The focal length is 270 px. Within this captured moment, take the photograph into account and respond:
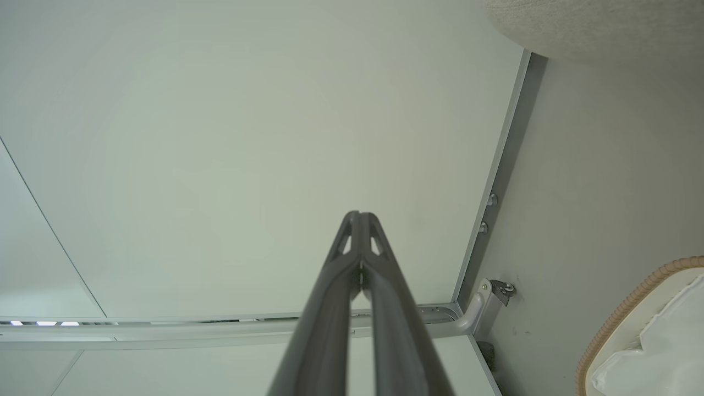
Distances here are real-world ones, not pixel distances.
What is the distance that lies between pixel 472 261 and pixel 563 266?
383 millimetres

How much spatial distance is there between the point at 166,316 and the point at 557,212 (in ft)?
3.694

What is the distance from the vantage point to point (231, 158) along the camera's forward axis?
24.41 inches

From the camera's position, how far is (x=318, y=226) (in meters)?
0.735

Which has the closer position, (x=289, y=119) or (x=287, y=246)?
(x=289, y=119)

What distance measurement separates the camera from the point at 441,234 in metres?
0.780

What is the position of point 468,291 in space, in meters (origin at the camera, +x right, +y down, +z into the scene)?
(0.417, 0.335, 0.955)

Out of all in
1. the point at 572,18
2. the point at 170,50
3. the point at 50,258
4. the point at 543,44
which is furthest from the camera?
the point at 50,258

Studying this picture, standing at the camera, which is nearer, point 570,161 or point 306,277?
point 570,161

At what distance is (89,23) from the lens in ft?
1.541

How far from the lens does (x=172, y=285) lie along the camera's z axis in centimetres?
78.7

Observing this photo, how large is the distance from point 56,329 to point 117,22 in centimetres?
88.6

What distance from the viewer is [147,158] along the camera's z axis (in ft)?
1.958

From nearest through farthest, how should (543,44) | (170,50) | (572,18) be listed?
1. (572,18)
2. (543,44)
3. (170,50)

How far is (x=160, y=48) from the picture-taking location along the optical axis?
1.649 feet

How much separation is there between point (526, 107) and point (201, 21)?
0.739 m

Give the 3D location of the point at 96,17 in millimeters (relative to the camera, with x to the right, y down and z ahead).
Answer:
(-468, -332, 467)

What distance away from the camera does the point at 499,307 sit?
784mm

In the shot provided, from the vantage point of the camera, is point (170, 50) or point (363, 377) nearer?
point (170, 50)

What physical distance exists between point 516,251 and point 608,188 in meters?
0.294

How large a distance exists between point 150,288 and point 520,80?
111.5 cm

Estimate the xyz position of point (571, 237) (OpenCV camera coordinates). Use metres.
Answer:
(0.451, 0.083, 0.543)

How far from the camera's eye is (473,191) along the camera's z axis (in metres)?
0.716
